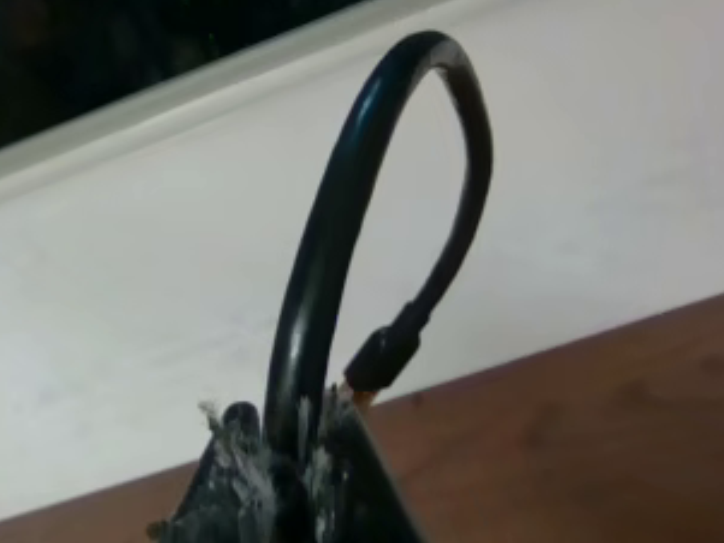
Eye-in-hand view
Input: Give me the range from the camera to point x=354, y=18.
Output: about 62.2 centimetres
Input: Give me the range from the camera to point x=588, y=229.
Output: about 73.5 centimetres
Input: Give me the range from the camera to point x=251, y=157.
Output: about 63.9 centimetres
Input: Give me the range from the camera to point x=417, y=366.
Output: about 80.2 centimetres
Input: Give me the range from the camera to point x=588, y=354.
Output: about 79.6 centimetres
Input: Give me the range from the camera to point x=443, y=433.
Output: about 77.3 centimetres
